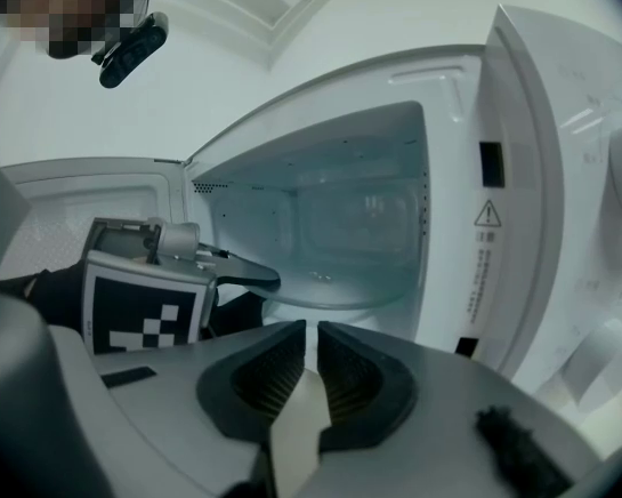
Query: Which is farther away in this picture, point column 259, row 141 or point column 341, row 170?
Result: That would be point column 341, row 170.
Query: Which is farther away in this picture, point column 326, row 226 or point column 309, row 101?
Result: That would be point column 326, row 226.
Query: Which is farther away in this picture, point column 381, row 346 or point column 342, row 230?
Result: That would be point column 342, row 230.
Query: Between point column 259, row 141 and point column 381, row 346, what's the distance?
Result: It comes to 16.1 cm.
Query: What is the distance between the camera and point column 312, row 181?
Result: Maybe 34.2 cm.
Query: From point column 341, row 170, how far is point column 309, row 101?
Result: About 21.1 cm apart.
